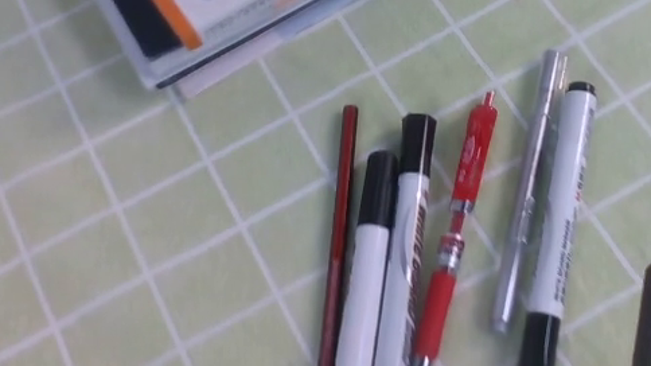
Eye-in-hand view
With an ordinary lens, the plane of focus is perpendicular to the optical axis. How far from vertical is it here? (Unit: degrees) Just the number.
68
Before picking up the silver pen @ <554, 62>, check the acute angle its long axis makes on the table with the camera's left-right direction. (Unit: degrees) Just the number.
74
